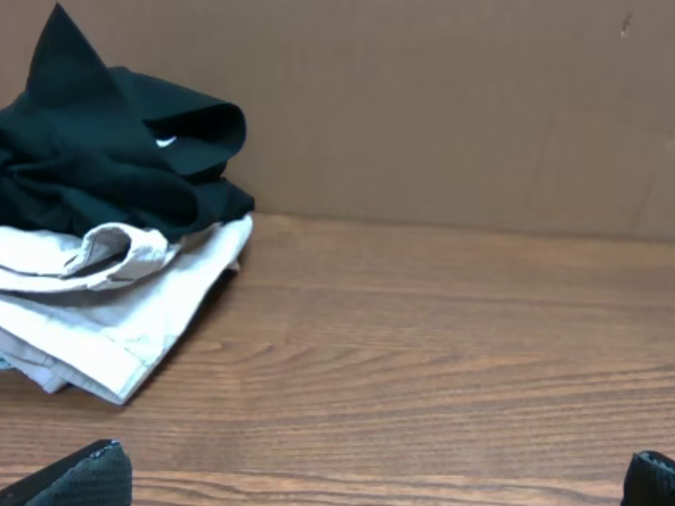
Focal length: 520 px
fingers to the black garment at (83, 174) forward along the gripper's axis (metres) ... 0.265
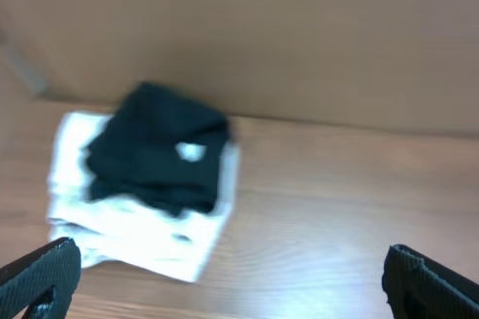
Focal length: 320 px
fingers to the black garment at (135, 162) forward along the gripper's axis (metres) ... 0.321
